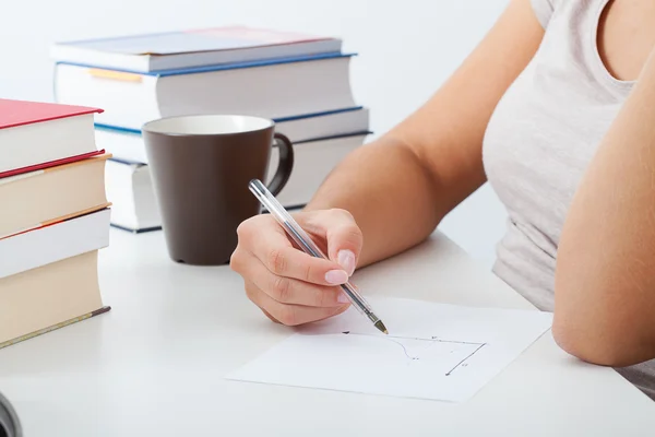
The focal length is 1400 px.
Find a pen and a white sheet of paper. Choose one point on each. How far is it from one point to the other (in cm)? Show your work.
Pen: at (309, 246), depth ~ 88.2 cm
White sheet of paper: at (403, 353), depth ~ 81.7 cm
Gap in the image plane ~ 8.3 cm
Depth gap = 88.2 - 81.7 = 6.5 cm
Total distance = sqrt(gap in the image plane**2 + depth gap**2) = sqrt(8.3**2 + 6.5**2) = 10.5 cm
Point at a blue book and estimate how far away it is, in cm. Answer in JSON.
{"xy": [211, 89], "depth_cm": 109.1}
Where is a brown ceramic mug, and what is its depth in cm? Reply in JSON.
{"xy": [211, 179], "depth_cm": 97.2}
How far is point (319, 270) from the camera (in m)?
0.846
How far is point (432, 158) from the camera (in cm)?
109.8
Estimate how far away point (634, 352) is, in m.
0.823
